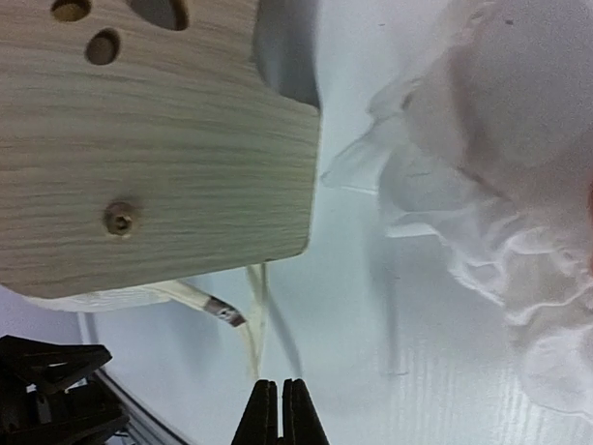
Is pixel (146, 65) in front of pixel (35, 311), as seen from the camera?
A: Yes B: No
A
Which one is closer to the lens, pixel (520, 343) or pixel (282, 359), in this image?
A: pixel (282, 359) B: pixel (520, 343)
B
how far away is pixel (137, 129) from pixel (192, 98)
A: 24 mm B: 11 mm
A
